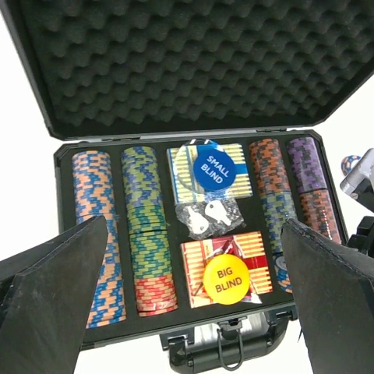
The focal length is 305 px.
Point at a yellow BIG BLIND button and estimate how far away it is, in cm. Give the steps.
Pixel: (226, 284)
Edge pixels: (214, 255), (237, 301)
Size in pixels = sqrt((237 - 214)^2 + (301 - 255)^2) = 51 px
Actual size ≈ 5.0 cm
Depth = focal length * actual size / size in pixels = 305 * 5.0 / 51 = 29.9 cm
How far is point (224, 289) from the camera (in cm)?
30.0
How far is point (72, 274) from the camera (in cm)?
10.9
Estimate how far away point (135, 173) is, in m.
0.321
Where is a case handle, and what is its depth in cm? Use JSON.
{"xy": [229, 351], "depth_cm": 33.4}
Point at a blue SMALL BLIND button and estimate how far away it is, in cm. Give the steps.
Pixel: (210, 164)
Edge pixels: (200, 153), (228, 187)
Size in pixels = sqrt((228 - 200)^2 + (187 - 153)^2) = 44 px
Actual size ≈ 4.8 cm
Depth = focal length * actual size / size in pixels = 305 * 4.8 / 44 = 33.3 cm
